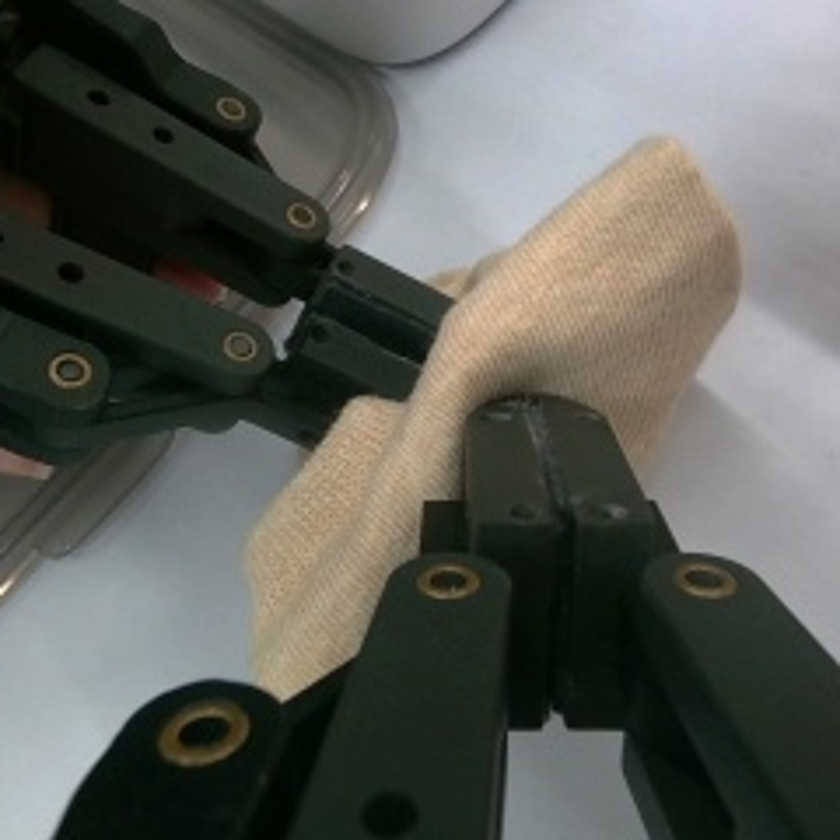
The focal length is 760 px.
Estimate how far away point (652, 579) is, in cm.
6.4
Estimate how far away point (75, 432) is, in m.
0.103
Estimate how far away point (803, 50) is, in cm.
16.3
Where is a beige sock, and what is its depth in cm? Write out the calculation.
Location: (589, 313)
Edge pixels: (249, 567), (735, 235)
Apparent size = sqrt((735 - 249)^2 + (567 - 235)^2) = 589 px
Real size: about 7.1 cm
Depth = focal length * real size / apparent size = 760 * 7.1 / 589 = 9.2 cm
